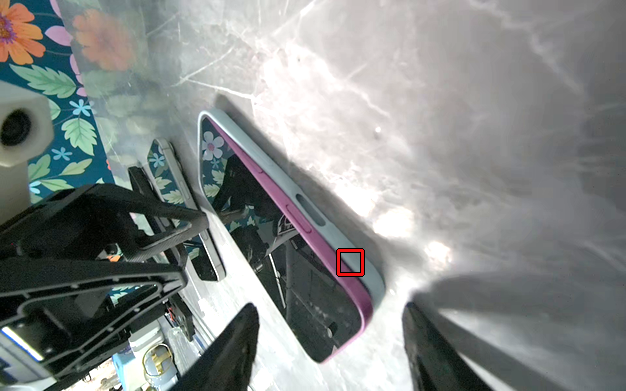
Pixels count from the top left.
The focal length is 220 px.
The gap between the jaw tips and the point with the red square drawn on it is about 2.4 centimeters.
